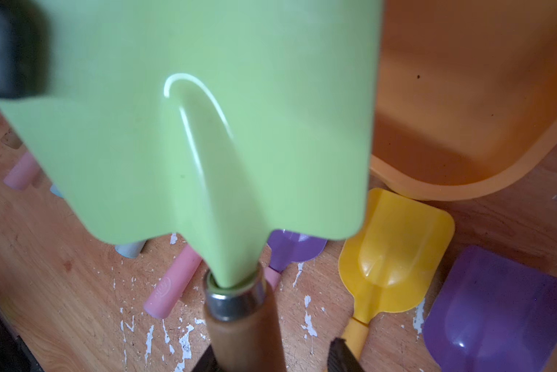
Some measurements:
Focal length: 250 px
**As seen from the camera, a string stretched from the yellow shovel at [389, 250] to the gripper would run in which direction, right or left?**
left

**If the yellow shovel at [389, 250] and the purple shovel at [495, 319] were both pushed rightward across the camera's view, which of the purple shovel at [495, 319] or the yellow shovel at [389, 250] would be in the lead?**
the purple shovel

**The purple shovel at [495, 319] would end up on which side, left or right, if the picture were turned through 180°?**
left

